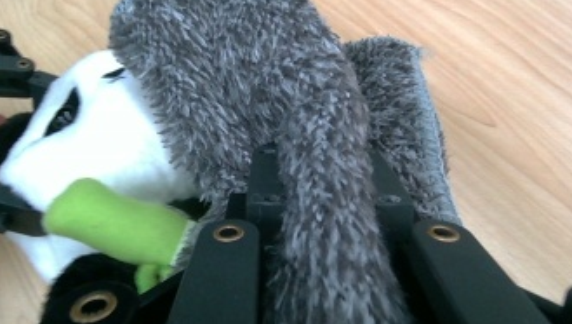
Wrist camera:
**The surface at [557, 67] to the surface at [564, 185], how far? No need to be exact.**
80mm

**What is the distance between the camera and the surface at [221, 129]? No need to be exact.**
106mm

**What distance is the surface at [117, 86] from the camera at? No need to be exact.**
139mm

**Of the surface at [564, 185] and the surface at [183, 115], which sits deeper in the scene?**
the surface at [564, 185]

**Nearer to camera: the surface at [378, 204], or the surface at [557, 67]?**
the surface at [378, 204]

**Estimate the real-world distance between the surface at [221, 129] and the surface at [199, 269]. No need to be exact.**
52mm

